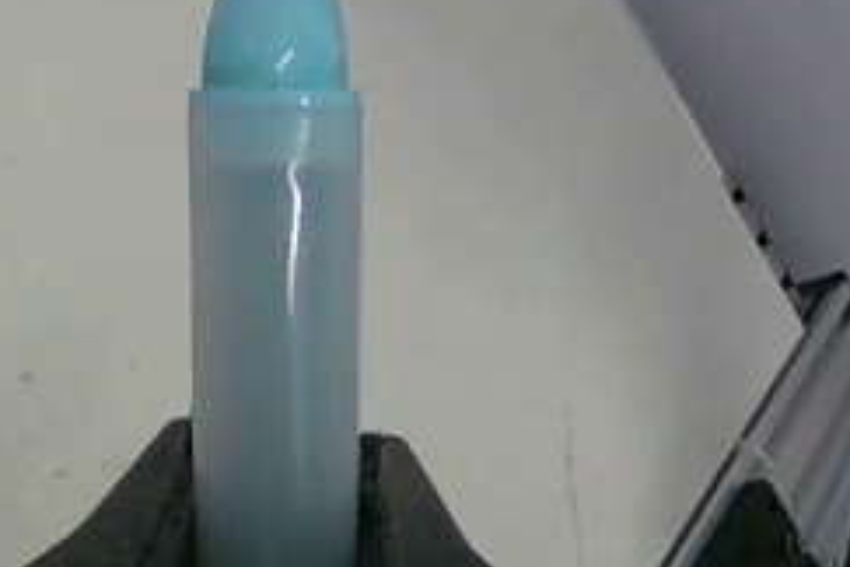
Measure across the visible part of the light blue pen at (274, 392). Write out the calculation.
Physical size ~ 1.3 cm
Edge pixels: (194, 392), (355, 392)
Apparent size = 355 - 194 = 161 px
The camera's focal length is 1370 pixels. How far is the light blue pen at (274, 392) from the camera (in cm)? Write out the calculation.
Depth = focal length * physical size / apparent size = 1370 * 1.3 / 161 = 11.1 cm
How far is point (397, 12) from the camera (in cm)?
59.7
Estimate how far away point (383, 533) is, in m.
0.110
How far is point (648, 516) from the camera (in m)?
0.620
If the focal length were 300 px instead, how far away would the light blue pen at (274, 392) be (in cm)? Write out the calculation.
Depth = focal length * physical size / apparent size = 300 * 1.3 / 161 = 2.4 cm
